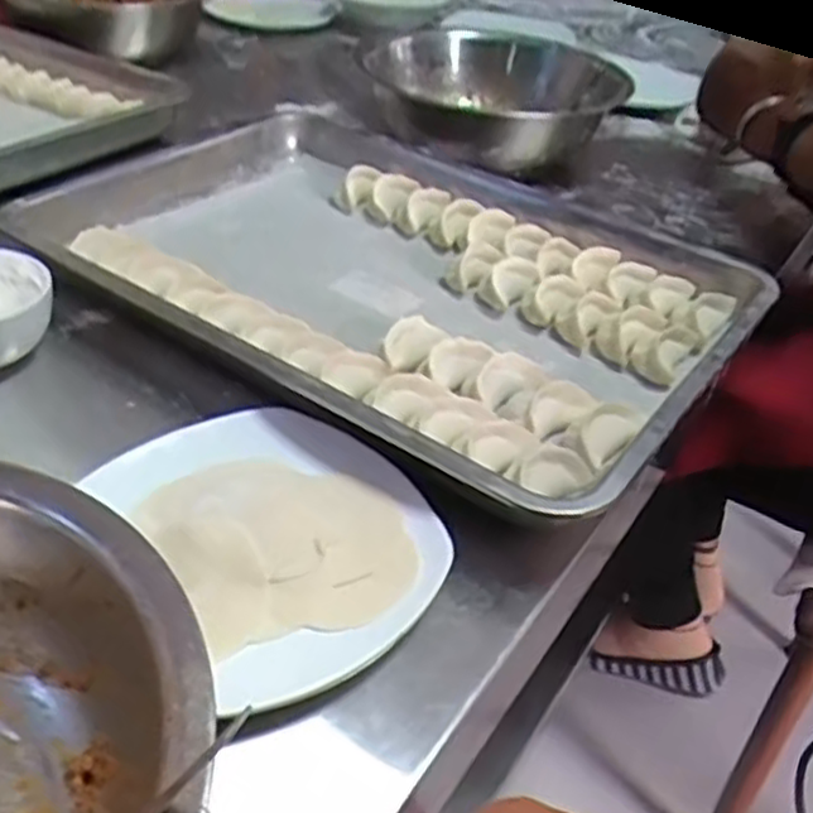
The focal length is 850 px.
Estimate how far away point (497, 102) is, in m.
0.836
